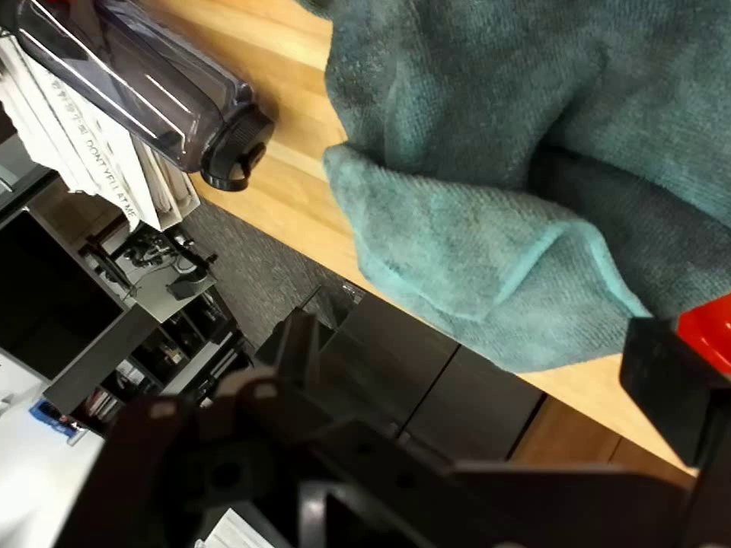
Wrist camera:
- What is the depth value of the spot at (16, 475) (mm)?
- About 4796 mm
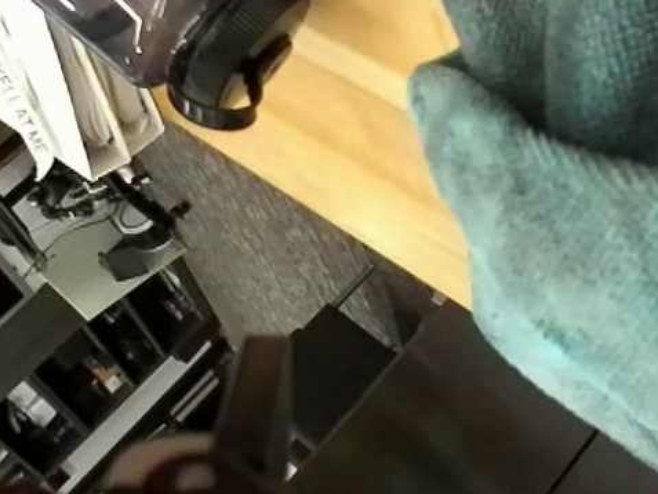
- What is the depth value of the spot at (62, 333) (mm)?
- About 5166 mm
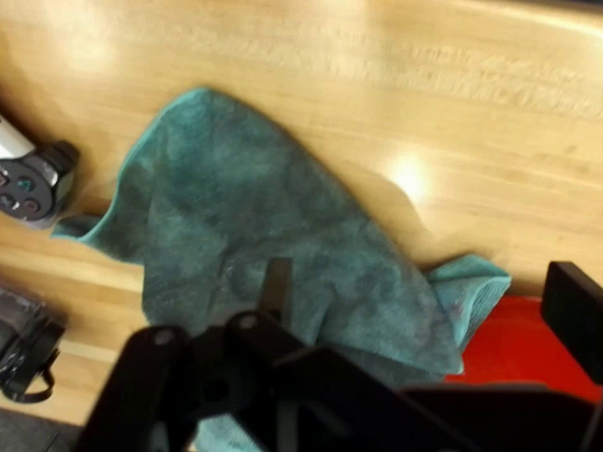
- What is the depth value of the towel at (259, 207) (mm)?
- About 323 mm
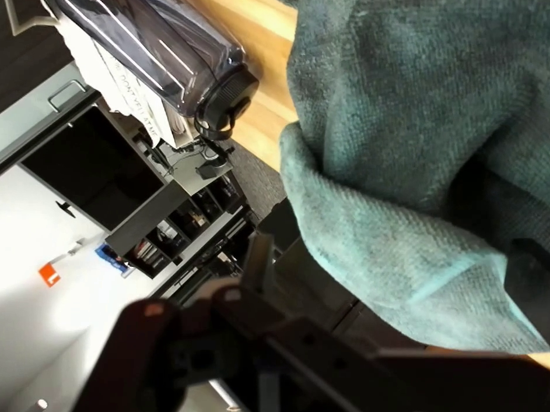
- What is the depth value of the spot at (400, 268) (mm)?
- About 175 mm
